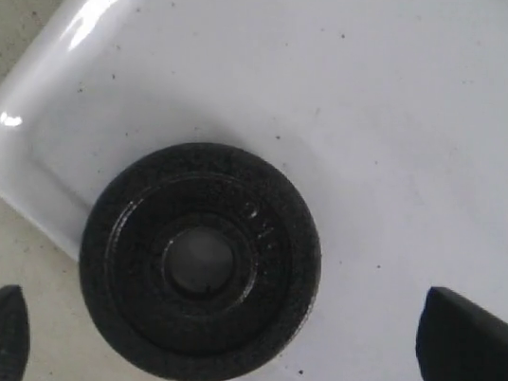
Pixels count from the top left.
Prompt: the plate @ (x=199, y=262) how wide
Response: 9.2 centimetres

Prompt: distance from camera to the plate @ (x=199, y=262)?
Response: 19.2 centimetres

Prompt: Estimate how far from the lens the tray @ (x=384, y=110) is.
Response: 18.9 centimetres

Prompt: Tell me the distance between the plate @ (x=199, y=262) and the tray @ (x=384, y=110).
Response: 9.7 centimetres

